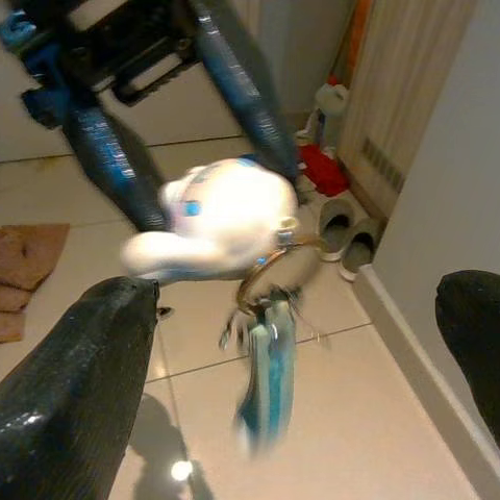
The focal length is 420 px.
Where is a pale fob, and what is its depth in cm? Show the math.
Location: (231, 207)
Edges: (204, 167), (212, 278)
Apparent size = sqrt((212 - 204)**2 + (278 - 167)**2) = 111 px
Physical size ~ 2.9 cm
Distance = focal length * physical size / apparent size = 420 * 2.9 / 111 = 11.0 cm
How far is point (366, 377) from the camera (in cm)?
94.1
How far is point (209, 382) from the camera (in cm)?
92.5
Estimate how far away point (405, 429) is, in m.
0.877
